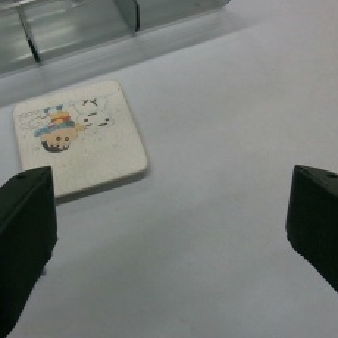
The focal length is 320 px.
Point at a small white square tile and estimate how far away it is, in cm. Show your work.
Position in the image: (79, 137)
Opposite edges: (19, 156), (134, 121)
Size in pixels = √((134 - 19)² + (156 - 121)²) = 120 px
Real size ≈ 5.9 cm
Depth = focal length · real size / size in pixels = 320 · 5.9 / 120 = 15.7 cm
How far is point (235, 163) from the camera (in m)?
0.160
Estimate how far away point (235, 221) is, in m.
0.147
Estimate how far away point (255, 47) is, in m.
0.191
